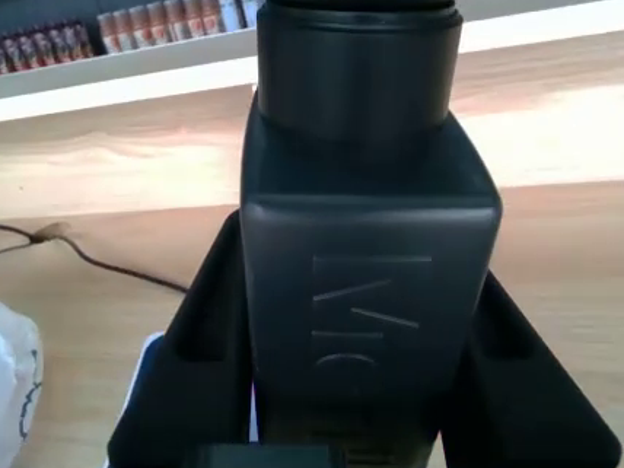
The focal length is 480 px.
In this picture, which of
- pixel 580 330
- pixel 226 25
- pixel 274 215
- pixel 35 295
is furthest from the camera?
pixel 226 25

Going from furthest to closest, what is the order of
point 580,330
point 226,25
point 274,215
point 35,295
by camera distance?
point 226,25 > point 35,295 > point 580,330 > point 274,215

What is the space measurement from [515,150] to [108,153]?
1.308 feet

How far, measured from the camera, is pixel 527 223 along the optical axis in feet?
1.314

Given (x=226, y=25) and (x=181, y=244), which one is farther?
(x=226, y=25)

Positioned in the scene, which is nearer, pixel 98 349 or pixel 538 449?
pixel 538 449

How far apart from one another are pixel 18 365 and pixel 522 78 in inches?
16.65

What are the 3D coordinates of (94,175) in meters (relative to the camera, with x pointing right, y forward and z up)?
(-0.239, 0.524, 0.064)

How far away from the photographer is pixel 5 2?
1916 mm

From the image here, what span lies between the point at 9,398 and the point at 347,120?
317mm

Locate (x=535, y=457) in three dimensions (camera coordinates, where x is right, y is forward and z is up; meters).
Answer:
(0.030, 0.065, -0.030)

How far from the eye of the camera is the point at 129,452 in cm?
6.4

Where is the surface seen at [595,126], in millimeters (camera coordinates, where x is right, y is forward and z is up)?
(232, 399, 88)

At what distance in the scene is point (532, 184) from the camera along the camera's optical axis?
0.436 meters

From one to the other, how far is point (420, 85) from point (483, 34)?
0.294m

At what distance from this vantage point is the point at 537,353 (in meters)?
0.082

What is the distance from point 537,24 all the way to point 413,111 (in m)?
0.298

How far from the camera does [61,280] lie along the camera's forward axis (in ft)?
1.501

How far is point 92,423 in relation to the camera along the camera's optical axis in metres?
0.320

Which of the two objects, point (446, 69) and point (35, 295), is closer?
point (446, 69)

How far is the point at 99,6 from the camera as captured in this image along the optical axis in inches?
74.11

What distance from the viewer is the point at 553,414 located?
71 mm

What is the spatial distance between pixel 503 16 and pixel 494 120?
0.112 meters
